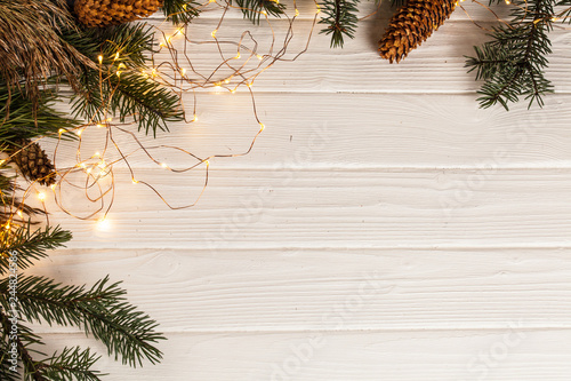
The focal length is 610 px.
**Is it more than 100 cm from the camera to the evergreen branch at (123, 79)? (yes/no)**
no

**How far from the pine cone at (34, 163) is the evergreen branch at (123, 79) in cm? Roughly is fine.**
14 cm

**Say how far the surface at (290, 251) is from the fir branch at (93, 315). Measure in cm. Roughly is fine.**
23 cm

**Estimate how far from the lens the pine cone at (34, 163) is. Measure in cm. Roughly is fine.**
67 cm

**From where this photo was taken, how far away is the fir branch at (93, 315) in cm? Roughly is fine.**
66 cm

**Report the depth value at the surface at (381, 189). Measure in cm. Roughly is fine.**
72 cm

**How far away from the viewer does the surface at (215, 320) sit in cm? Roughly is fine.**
72 cm

